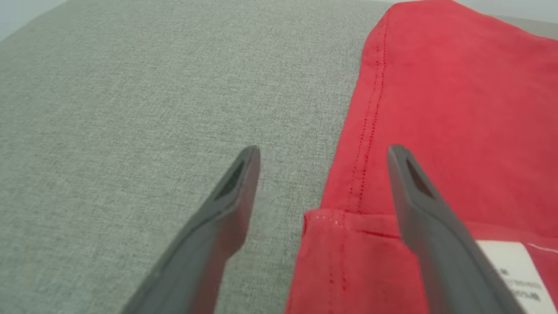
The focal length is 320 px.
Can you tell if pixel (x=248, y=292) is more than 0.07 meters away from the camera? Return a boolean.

true

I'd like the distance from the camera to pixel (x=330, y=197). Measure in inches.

5.5 inches

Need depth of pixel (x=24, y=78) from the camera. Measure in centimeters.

23.5 centimeters

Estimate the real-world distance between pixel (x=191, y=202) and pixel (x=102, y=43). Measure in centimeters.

17.7 centimeters

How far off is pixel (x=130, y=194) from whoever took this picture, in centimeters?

15.7 centimeters

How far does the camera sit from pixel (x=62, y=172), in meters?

0.171 meters

